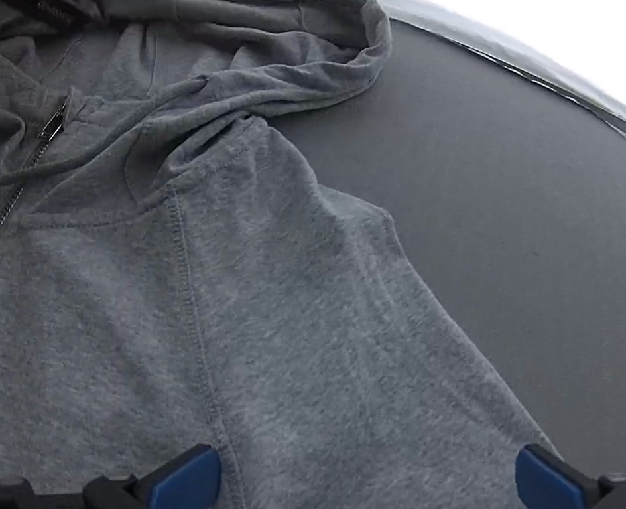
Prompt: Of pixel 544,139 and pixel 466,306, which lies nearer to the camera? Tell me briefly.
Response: Between pixel 544,139 and pixel 466,306, the one more in the foreground is pixel 466,306.

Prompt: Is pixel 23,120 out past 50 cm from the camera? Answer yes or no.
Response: No.

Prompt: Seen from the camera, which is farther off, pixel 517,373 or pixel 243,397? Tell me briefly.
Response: Ranking pixel 517,373 and pixel 243,397 by depth, the farther comes out as pixel 517,373.

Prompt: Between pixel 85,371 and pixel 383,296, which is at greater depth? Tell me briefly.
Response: Between pixel 85,371 and pixel 383,296, the greater distance from the camera belongs to pixel 383,296.

